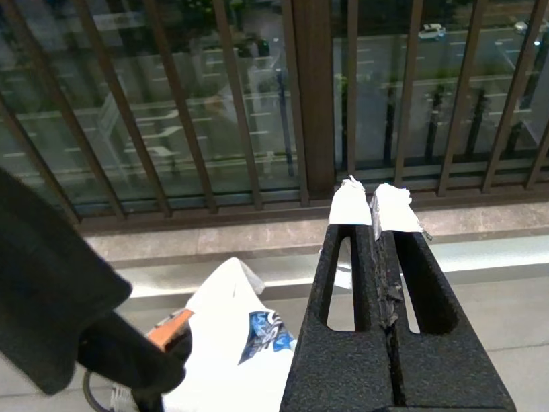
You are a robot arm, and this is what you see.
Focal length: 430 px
Find the distance between the spot at 486,11 and the camera. Use millimetres. 862
Find the distance between the spot at 269,410 and the camera. Use millimetres. 846
Find the distance between the spot at 459,177 and the camera. Use millimetres. 1195
Find the distance between the spot at 307,142 and the camera. Use millimetres. 1117
Find the distance between the spot at 331,120 and the camera. Use millimetres. 1068
Find the distance between the spot at 136,206 and the camera. Use millimetres. 1325
What's the distance from my viewpoint to the spot at 475,25, in millimetres? 873
How far do you reckon the spot at 331,120 is from the spot at 486,11, in millimetres? 414
